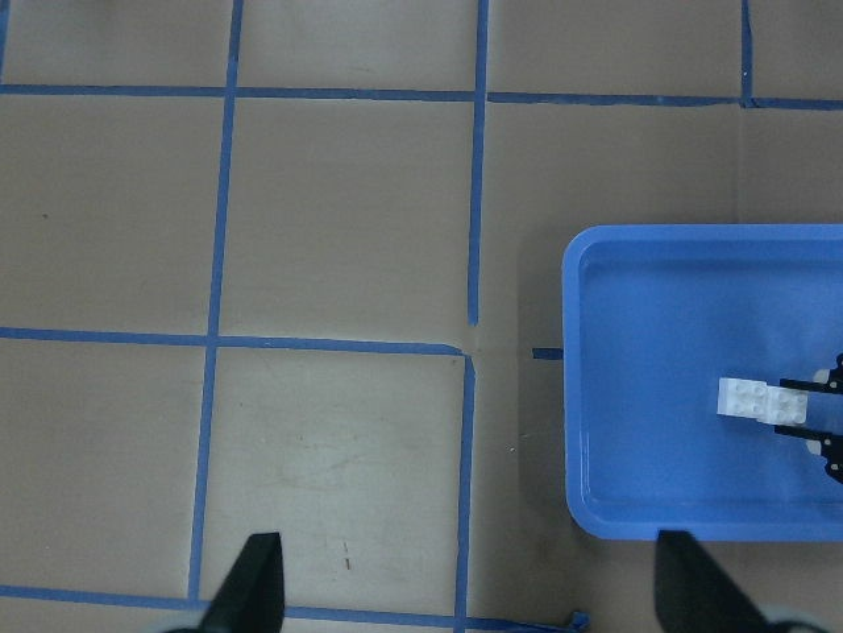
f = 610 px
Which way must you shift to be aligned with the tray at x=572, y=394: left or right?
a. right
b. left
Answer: a
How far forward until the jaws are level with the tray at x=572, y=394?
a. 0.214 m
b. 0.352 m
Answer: b
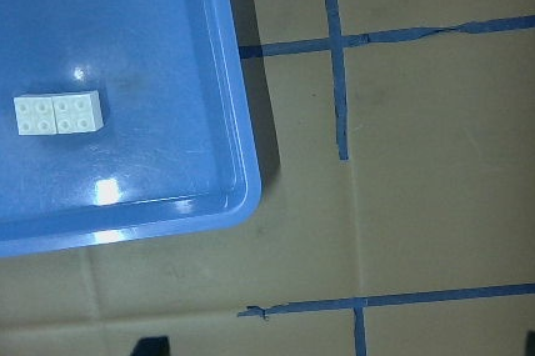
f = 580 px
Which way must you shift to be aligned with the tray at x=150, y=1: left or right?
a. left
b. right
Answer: a
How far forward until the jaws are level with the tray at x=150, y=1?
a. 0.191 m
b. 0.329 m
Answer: b
